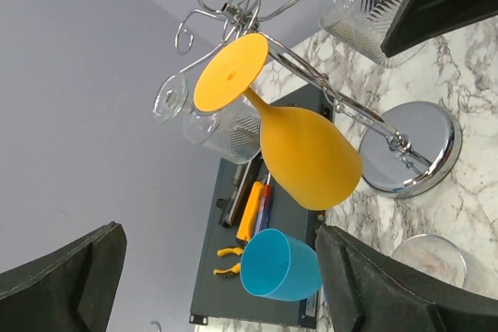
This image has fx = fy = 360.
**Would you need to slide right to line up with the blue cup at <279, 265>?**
yes

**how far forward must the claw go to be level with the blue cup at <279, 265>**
15.4 centimeters

